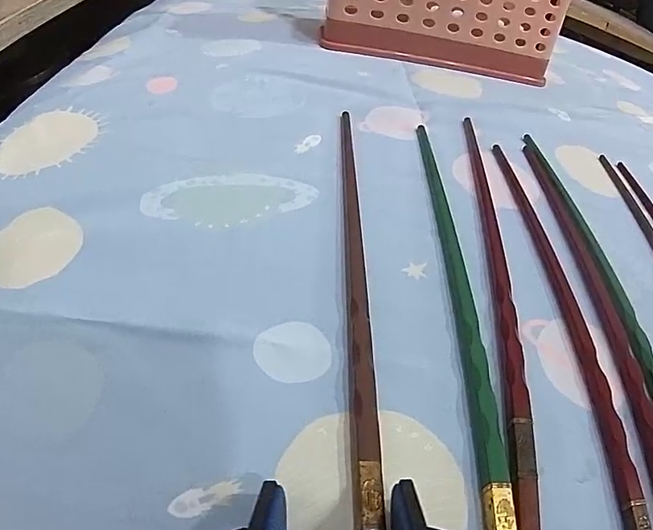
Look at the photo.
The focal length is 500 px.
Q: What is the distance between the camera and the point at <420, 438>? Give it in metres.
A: approx. 0.136 m
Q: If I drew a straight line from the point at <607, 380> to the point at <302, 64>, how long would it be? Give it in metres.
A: approx. 0.268 m
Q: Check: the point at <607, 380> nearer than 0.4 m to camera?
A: yes
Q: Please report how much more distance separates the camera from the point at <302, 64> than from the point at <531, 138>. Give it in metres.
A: approx. 0.043 m
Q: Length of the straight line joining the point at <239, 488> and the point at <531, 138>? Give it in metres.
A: approx. 0.256 m
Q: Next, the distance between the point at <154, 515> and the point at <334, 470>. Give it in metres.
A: approx. 0.051 m
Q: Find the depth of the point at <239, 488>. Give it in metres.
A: approx. 0.120 m
